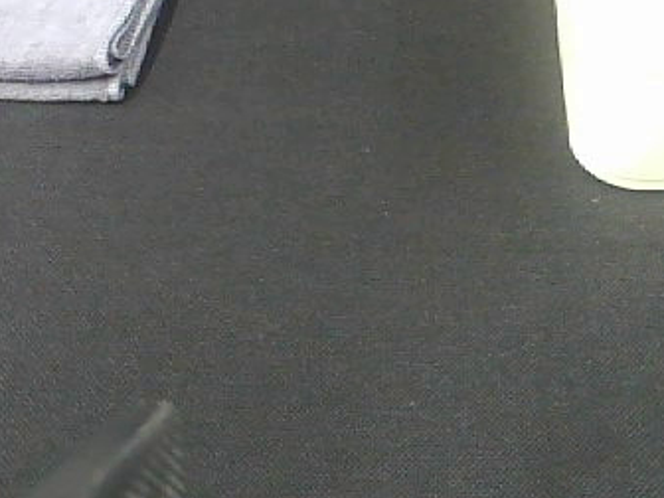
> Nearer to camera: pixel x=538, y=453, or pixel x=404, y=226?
pixel x=538, y=453
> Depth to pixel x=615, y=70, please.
~0.399 meters
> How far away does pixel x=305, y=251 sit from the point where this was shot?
~0.454 meters
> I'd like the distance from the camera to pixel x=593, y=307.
~0.419 meters
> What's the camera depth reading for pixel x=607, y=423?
~0.386 meters
